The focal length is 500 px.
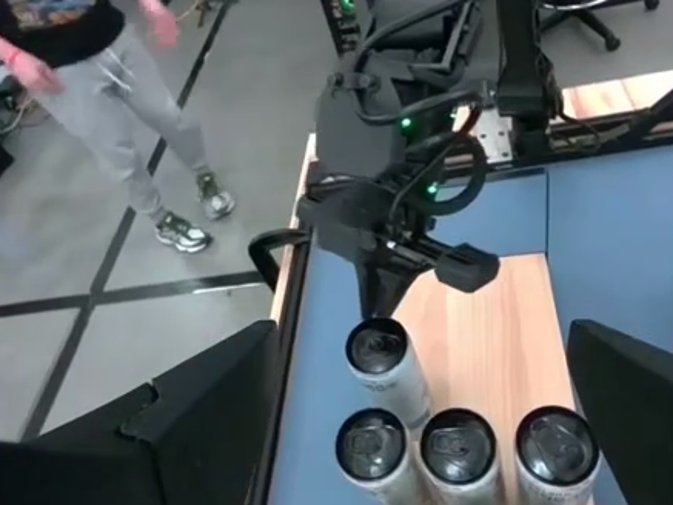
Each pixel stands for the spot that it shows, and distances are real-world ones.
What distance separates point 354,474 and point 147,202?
1.743m

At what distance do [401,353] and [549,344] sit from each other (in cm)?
22.2

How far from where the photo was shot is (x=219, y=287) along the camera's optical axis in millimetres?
1911

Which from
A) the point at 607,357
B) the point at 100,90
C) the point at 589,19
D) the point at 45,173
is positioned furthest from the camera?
the point at 45,173

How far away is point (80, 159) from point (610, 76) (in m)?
2.752

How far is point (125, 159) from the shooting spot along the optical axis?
1737 millimetres

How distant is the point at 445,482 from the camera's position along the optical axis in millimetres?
328

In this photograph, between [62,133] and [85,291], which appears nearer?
[85,291]

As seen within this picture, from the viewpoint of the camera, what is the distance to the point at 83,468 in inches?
1.94

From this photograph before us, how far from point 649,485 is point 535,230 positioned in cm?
65.9

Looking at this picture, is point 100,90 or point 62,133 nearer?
point 100,90

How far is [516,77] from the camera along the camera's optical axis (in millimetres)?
658

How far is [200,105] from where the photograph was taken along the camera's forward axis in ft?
9.585

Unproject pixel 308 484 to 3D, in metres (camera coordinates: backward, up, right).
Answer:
(-0.548, -0.254, -0.029)

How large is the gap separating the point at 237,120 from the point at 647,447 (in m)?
2.774

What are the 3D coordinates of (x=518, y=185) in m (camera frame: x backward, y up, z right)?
(-0.754, 0.104, 0.283)

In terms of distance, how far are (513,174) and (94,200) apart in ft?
7.573

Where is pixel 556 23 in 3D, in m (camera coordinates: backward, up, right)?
(-2.458, 1.171, 1.128)

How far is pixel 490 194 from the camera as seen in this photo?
0.758 meters

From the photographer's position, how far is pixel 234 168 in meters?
2.402

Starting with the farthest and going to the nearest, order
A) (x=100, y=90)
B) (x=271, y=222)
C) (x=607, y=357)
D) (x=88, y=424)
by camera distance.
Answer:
(x=271, y=222) → (x=100, y=90) → (x=607, y=357) → (x=88, y=424)

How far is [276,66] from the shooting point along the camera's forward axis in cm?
299.3

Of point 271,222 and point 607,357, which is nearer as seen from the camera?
point 607,357
